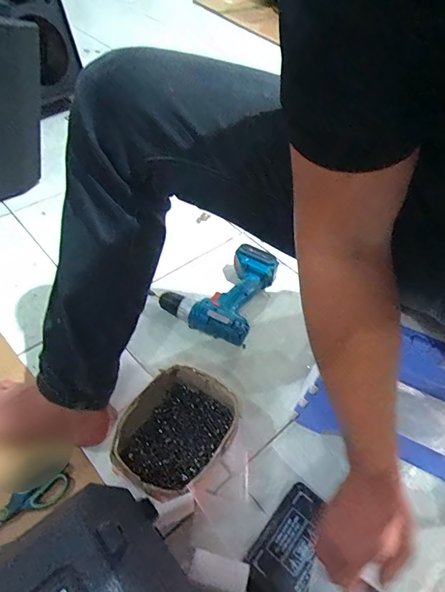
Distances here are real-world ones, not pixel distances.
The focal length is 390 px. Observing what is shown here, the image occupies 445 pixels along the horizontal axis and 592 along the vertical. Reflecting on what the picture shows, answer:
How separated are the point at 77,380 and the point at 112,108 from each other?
351mm

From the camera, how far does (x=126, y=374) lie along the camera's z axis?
679mm

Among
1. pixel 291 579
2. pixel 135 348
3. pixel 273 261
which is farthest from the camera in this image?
pixel 273 261

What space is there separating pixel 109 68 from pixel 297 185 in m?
0.248

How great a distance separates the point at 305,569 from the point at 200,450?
0.206 meters

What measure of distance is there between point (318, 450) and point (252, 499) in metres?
0.135

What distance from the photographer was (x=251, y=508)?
1.816 feet

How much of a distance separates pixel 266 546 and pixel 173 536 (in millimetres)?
127

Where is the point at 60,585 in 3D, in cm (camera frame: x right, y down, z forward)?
(-10.4, 18.7, 25.4)

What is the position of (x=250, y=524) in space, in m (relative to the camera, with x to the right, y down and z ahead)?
(0.038, 0.316, 0.545)

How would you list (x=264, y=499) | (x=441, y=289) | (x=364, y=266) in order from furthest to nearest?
(x=264, y=499)
(x=441, y=289)
(x=364, y=266)

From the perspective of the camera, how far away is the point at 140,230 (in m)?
0.488

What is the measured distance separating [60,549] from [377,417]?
28.6 cm

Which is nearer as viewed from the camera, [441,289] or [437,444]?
[441,289]

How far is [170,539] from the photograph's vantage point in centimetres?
54.0

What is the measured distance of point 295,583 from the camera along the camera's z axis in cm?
50.9

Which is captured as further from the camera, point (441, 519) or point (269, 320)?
point (269, 320)

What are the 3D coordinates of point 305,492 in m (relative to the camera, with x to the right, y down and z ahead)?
(0.122, 0.289, 0.580)

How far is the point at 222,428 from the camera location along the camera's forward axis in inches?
24.62

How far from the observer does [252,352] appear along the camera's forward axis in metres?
0.738

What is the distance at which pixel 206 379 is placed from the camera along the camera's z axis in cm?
62.5

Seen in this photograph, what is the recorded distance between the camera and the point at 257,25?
2.238 m

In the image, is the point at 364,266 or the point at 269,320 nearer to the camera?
the point at 364,266
